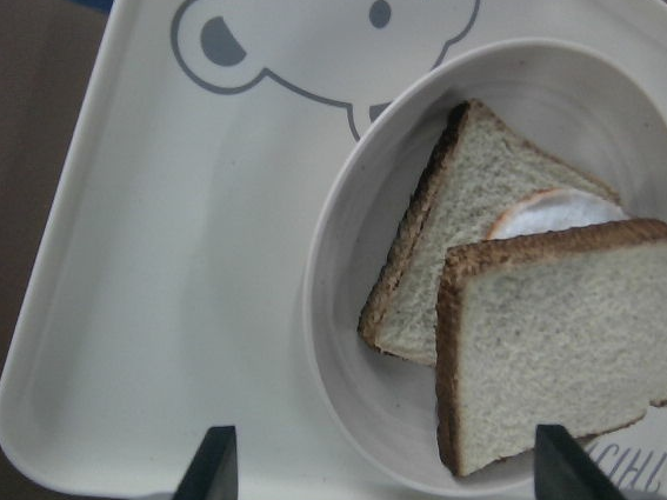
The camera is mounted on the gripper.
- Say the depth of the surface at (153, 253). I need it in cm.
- I'd say 21.1 centimeters.
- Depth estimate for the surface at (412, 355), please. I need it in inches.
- The surface at (412, 355) sits about 9.4 inches away.
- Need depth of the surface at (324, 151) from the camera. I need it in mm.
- Somewhere near 227 millimeters.
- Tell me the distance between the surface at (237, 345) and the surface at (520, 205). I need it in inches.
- Approximately 5.4 inches.
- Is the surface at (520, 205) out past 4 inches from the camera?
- Yes.
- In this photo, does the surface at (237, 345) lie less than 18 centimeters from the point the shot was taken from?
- No.
